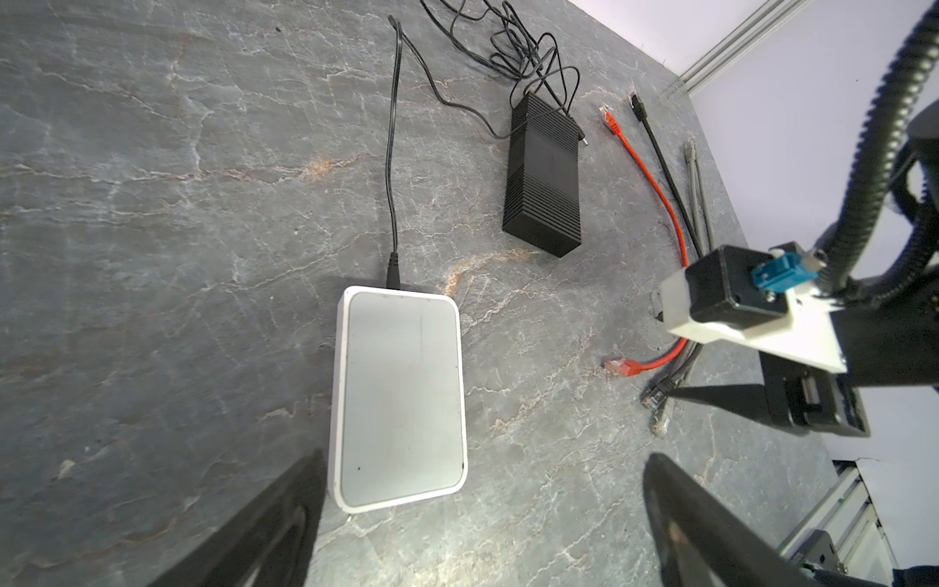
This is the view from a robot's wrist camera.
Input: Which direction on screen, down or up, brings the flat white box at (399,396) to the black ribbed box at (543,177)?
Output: Up.
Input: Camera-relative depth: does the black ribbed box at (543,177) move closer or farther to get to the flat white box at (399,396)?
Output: Closer.
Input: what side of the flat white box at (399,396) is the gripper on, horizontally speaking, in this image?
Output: Right.
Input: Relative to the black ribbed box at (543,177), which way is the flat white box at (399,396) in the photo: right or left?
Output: Left.
